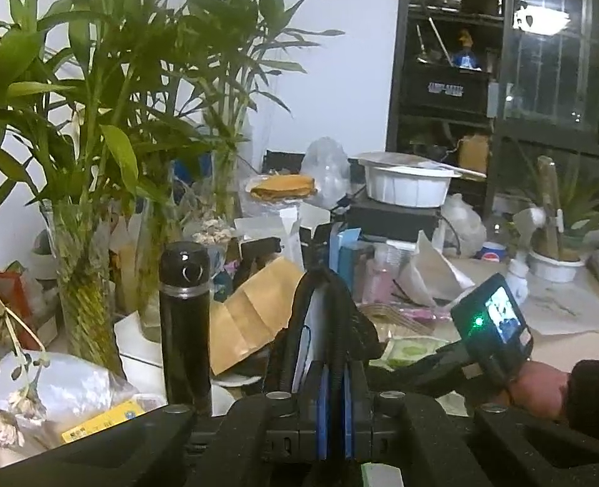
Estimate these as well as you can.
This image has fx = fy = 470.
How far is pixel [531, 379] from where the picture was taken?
approx. 37.8 centimetres
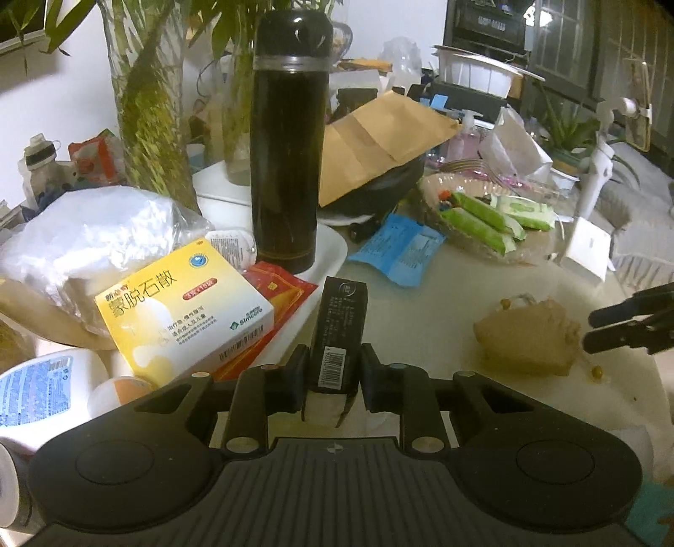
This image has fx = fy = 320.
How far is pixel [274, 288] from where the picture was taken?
approx. 27.1 centimetres
